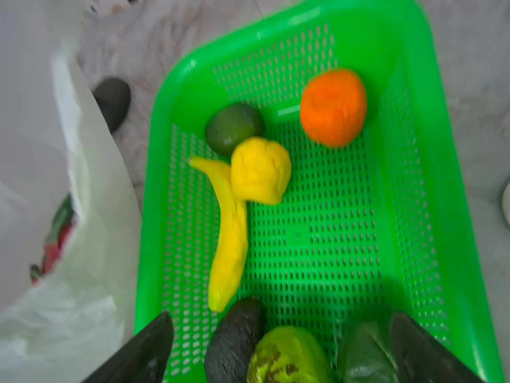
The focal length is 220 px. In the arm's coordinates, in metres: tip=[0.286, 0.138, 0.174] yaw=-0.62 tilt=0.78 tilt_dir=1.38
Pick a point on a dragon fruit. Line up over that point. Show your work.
Dragon fruit: at (55, 240)
Going straight down, the gripper lands at: (337, 282)
Offset right in the image: about -0.335 m
Offset up in the image: about 0.039 m
Image right, in the arm's axes = (cos(yaw), sin(yaw)) = (cos(-0.62), sin(-0.62)) = (0.814, -0.581)
Image up, in the arm's axes = (-sin(yaw), cos(yaw)) = (0.581, 0.814)
Move = offset right * image right + offset up * image up = -0.335 * (0.814, -0.581) + 0.039 * (0.581, 0.814) = (-0.250, 0.226) m
New position = tip + move = (0.286, 0.138) + (-0.250, 0.226) = (0.036, 0.364) m
Distance to move = sqrt((-0.250)^2 + 0.226^2) = 0.337 m
Lined up to begin with (within 0.02 m)? 0.337 >= 0.02, so no
